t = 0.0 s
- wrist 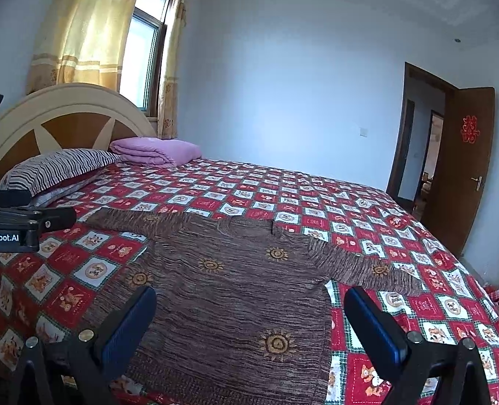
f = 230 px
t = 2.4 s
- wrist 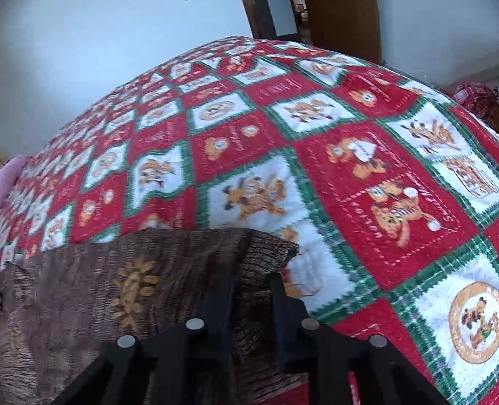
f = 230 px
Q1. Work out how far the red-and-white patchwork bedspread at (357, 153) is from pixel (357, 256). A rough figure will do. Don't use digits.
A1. nine centimetres

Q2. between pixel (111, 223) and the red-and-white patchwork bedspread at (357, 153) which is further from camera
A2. pixel (111, 223)

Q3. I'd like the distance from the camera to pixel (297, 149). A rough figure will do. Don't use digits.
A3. nineteen centimetres

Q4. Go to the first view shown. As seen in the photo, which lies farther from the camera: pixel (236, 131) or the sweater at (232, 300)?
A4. pixel (236, 131)

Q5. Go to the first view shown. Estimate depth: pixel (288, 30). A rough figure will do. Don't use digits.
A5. one hundred ninety-three centimetres

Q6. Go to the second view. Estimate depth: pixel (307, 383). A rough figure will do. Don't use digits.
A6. eight centimetres

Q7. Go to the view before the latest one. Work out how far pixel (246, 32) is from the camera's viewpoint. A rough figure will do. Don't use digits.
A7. two hundred centimetres

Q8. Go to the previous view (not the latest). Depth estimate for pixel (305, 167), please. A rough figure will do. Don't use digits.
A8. two hundred thirty-seven centimetres

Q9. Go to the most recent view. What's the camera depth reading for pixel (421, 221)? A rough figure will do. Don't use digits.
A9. eleven centimetres

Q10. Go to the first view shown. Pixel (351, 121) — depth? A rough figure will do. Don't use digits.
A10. two hundred fifteen centimetres

